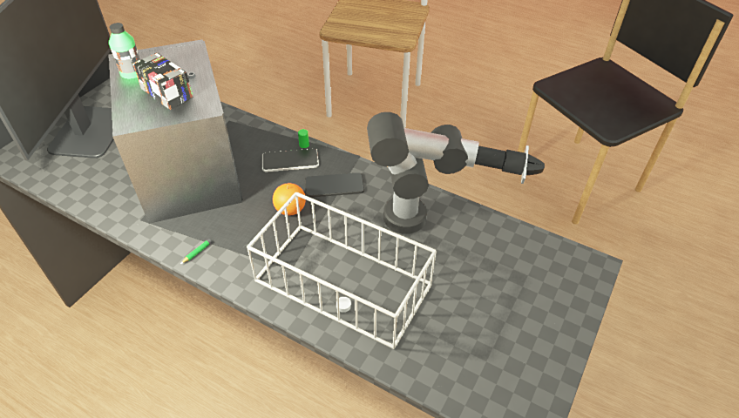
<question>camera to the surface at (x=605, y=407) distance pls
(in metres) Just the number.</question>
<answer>1.89</answer>
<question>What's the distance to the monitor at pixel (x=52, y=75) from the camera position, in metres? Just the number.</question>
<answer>1.51</answer>
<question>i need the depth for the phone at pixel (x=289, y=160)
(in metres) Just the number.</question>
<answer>1.62</answer>
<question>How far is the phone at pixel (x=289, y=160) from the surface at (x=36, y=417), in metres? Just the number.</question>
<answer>1.19</answer>
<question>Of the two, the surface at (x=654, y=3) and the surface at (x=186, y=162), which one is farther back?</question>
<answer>surface at (x=654, y=3)</answer>
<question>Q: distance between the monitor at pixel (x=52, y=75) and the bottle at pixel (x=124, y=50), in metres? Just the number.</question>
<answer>0.30</answer>
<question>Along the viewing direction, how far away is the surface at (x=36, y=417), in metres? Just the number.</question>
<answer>1.85</answer>
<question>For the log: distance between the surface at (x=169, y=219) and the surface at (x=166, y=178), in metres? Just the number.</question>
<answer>0.14</answer>
